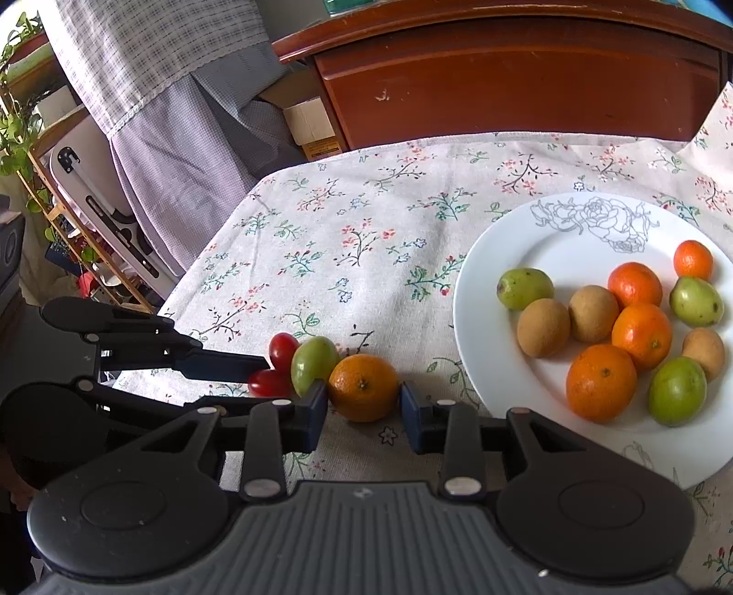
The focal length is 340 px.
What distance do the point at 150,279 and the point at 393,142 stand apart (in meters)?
0.713

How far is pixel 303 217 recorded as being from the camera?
0.327 metres

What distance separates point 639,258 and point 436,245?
14.6 centimetres

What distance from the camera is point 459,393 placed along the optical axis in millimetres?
162

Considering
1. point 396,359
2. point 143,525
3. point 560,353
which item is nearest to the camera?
point 143,525

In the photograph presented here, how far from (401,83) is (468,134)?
0.086m

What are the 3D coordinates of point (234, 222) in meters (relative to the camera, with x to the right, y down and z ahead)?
(-0.147, -0.099, 0.366)

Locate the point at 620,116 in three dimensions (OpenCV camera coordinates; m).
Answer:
(0.250, -0.186, 0.218)

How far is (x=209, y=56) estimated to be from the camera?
0.396 m

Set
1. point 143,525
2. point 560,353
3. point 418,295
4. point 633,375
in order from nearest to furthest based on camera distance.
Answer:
point 143,525 → point 633,375 → point 560,353 → point 418,295

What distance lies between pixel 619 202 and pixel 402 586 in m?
0.263

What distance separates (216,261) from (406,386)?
0.269 m

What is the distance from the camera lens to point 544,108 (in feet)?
0.828

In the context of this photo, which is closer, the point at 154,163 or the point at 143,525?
the point at 143,525

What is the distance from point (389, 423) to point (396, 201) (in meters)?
0.197

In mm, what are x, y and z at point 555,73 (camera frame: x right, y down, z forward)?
(176, -214, 218)

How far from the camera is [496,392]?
0.462ft

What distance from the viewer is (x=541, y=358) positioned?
0.481ft

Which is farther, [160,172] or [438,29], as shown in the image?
[160,172]

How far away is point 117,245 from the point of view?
0.654 m

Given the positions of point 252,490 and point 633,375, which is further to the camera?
point 633,375

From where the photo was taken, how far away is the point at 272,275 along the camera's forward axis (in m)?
0.279

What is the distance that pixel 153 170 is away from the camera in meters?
0.493
